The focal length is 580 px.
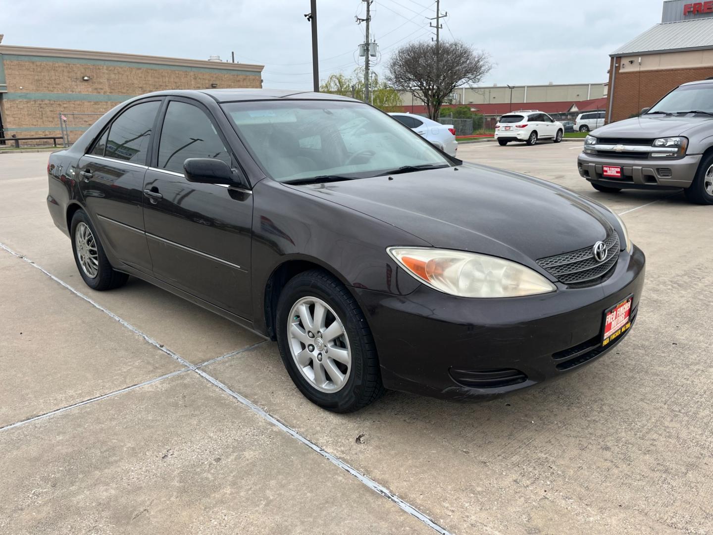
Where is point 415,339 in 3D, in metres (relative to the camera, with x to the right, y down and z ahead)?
(0.24, 0.29, 2.36)

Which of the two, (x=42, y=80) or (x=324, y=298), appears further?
(x=42, y=80)

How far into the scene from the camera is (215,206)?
321 cm

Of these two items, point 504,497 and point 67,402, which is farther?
point 67,402

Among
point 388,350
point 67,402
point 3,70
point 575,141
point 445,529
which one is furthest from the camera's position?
point 3,70

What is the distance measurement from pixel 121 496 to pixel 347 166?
2044 mm

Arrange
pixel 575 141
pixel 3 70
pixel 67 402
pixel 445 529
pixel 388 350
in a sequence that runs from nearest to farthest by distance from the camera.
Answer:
pixel 445 529 < pixel 388 350 < pixel 67 402 < pixel 575 141 < pixel 3 70

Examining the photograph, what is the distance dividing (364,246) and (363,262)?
7 cm

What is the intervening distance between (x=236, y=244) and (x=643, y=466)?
216cm

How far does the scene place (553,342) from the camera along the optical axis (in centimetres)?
238

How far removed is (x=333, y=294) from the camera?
8.45 feet

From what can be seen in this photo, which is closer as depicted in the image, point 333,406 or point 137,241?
point 333,406

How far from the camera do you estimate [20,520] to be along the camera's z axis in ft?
7.03

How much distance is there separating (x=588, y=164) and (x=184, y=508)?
7.50 metres

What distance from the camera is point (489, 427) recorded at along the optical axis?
271 centimetres

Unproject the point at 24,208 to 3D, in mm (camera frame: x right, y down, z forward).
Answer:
(-5185, -916, 9086)

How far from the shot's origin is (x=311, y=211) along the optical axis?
9.00 ft

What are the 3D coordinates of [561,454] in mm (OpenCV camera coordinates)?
(873, 799, 2480)

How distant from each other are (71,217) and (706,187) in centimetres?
761

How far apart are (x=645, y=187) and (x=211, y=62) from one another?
42059mm

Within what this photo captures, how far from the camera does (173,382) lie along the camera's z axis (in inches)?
126

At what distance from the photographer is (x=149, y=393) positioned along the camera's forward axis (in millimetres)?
3098

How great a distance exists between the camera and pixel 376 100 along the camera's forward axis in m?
44.2
